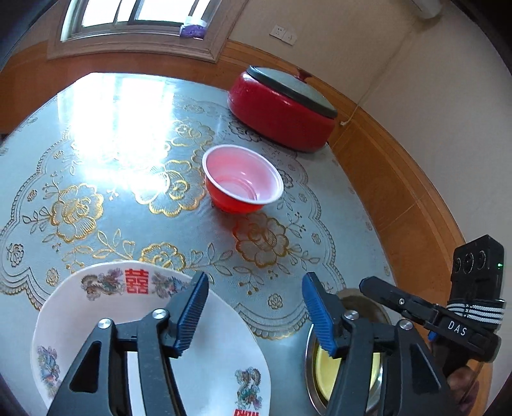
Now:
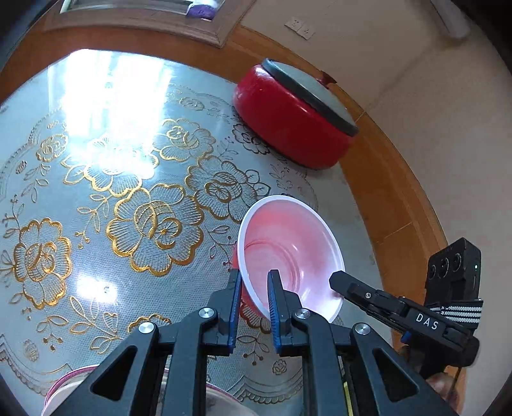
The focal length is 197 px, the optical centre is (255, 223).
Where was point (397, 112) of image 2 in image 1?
[388, 100]
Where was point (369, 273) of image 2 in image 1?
[365, 238]
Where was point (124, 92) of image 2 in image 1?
[138, 103]
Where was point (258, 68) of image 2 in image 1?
[244, 74]
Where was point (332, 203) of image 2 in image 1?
[323, 177]
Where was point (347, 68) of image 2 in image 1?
[334, 66]
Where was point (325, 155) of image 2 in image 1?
[309, 137]
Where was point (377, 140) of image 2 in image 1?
[373, 130]
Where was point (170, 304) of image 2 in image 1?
[177, 236]
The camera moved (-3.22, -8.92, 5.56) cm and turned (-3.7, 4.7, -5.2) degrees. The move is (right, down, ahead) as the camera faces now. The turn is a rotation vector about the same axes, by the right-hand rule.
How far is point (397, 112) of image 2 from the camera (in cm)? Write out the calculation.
Same point in image 1: (388, 100)
Lens distortion: too large to triangulate
Depth by eye ≈ 93.8 cm
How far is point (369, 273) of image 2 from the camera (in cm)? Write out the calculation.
Same point in image 1: (365, 238)
Lens distortion: too large to triangulate
Depth by eye ≈ 39.5 cm
